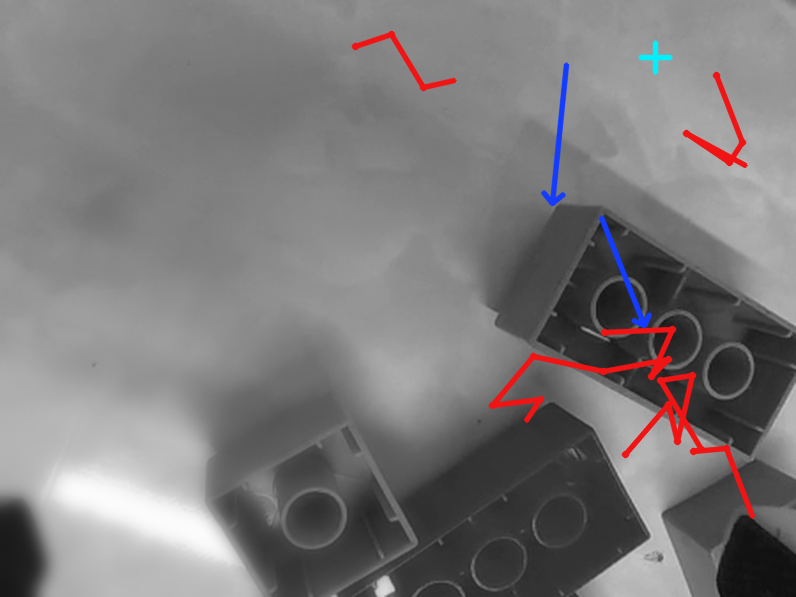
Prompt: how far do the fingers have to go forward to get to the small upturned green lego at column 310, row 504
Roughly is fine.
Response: 41 millimetres

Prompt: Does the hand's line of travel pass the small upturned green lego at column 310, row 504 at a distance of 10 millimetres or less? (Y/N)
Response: N

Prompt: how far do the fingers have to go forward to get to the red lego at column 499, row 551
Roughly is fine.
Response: 42 millimetres

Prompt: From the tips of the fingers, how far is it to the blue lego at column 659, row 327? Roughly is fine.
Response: 90 millimetres

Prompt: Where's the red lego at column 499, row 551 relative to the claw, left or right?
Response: right

